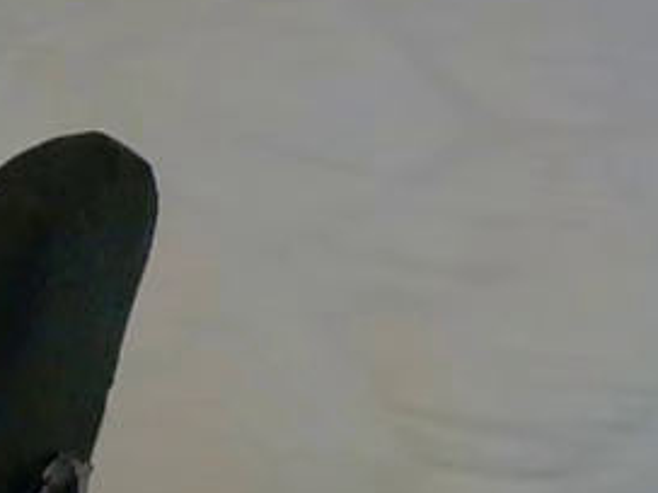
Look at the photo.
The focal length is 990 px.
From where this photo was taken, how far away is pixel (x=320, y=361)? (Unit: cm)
27.7 cm.
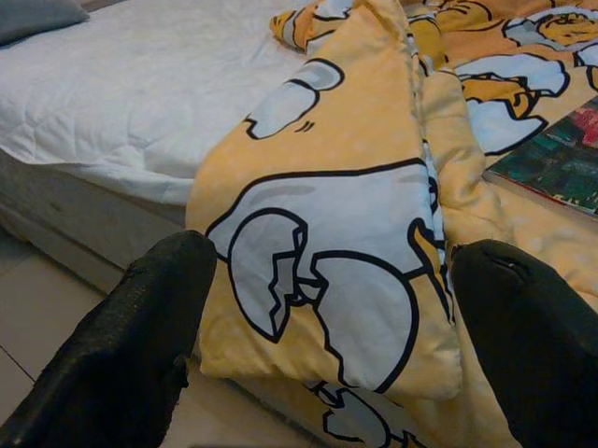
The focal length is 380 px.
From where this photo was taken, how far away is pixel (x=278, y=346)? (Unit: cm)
36.7 cm.
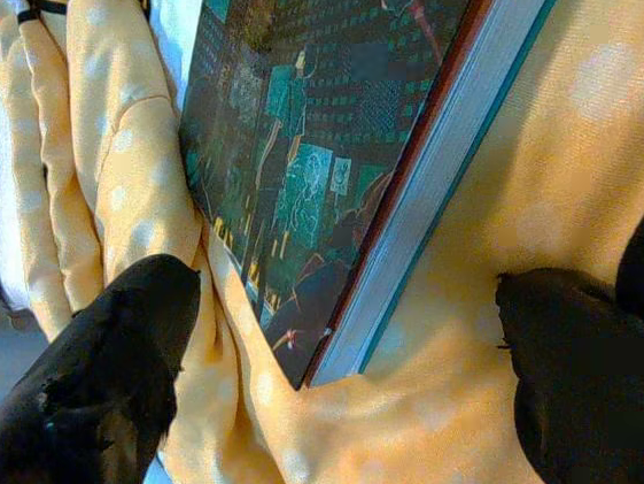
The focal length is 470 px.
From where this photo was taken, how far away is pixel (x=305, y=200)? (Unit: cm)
11.9 cm.
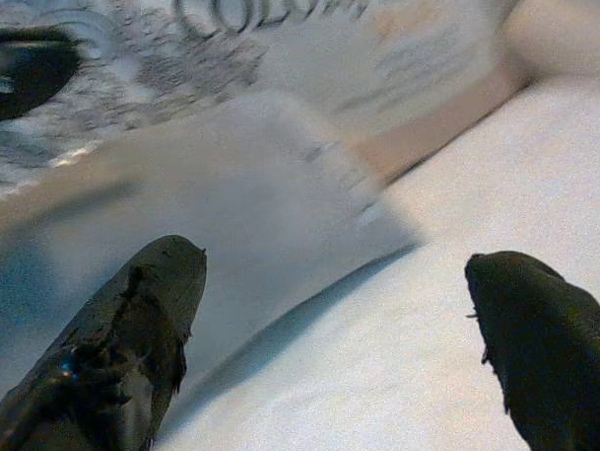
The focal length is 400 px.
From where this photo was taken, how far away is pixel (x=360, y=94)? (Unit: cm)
53.4 cm.
